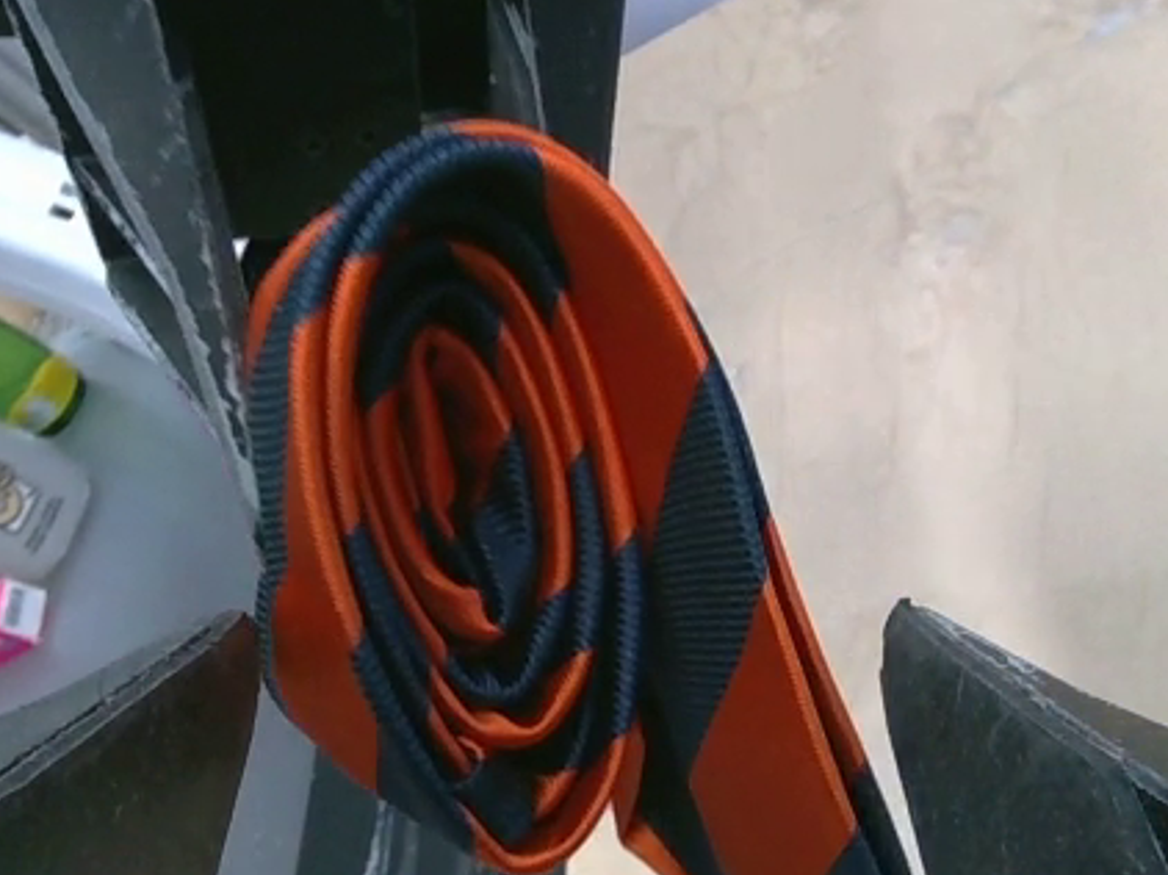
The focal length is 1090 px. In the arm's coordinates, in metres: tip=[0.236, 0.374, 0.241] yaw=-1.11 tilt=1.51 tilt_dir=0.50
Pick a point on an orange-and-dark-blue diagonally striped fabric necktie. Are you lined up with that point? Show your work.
Orange-and-dark-blue diagonally striped fabric necktie: pixel (532, 616)
Going straight down, the gripper lands at: (565, 627)
Offset right in the picture ≈ 0.003 m
Offset up in the picture ≈ -0.005 m
Picture right, in the arm's axes = (cos(yaw), sin(yaw)) = (cos(-1.11), sin(-1.11)) = (0.445, -0.896)
Picture up, in the arm's axes = (-sin(yaw), cos(yaw)) = (0.896, 0.445)
Move = offset right * picture right + offset up * picture up = 0.003 * (0.445, -0.896) + (-0.005) * (0.896, 0.445) = (-0.003, -0.005) m
New position = tip + move = (0.236, 0.374) + (-0.003, -0.005) = (0.233, 0.369) m
Length of the move = sqrt((-0.003)^2 + (-0.005)^2) = 0.006 m
Lined up (within 0.02 m)? 0.006 < 0.02, so yes
